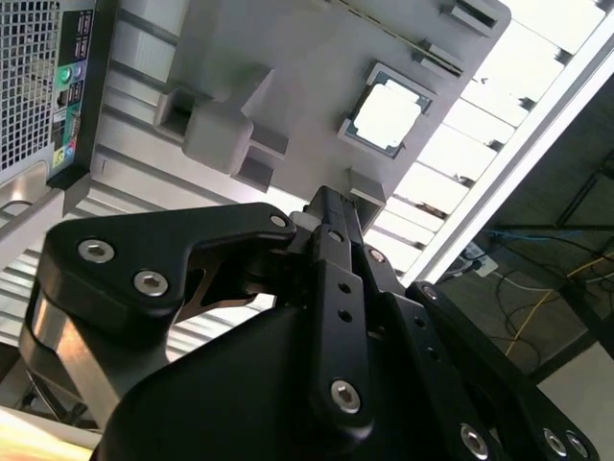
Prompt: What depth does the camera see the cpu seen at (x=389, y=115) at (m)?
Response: The camera is separated from the cpu seen at (x=389, y=115) by 0.300 m.

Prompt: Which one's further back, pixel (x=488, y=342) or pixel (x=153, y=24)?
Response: Looking at pixel (x=488, y=342) and pixel (x=153, y=24), the one further back is pixel (x=153, y=24).

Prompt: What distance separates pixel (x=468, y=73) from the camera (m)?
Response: The distance from the camera to pixel (x=468, y=73) comes out to 0.294 m.

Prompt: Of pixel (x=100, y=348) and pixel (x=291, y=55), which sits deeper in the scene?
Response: Comparing pixel (x=100, y=348) with pixel (x=291, y=55), the object at greater depth is pixel (x=291, y=55).

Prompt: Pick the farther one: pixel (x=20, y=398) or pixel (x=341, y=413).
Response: When pixel (x=20, y=398) and pixel (x=341, y=413) are compared by camera distance, the farther is pixel (x=20, y=398).

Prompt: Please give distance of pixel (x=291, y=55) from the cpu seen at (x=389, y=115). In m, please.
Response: Pixel (x=291, y=55) and the cpu seen at (x=389, y=115) sit about 0.090 m from each other.

